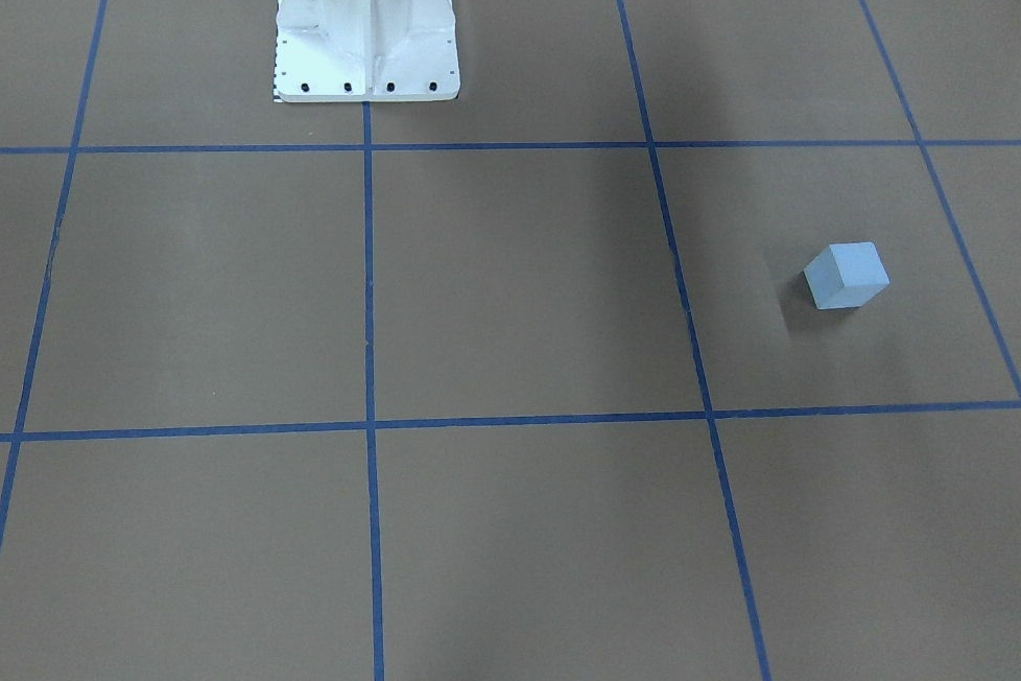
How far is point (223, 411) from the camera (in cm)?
83.3
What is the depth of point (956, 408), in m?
0.878
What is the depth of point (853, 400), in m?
0.878
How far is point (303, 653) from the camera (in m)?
0.733
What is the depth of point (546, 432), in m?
0.841
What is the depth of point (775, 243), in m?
0.964
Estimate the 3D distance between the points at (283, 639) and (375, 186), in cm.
56.6
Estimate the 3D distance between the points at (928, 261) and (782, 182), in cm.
21.2
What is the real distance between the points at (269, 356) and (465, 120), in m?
0.440
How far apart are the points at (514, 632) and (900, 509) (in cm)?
46.7
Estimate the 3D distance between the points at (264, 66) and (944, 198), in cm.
98.1
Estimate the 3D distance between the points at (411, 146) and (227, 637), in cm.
65.6
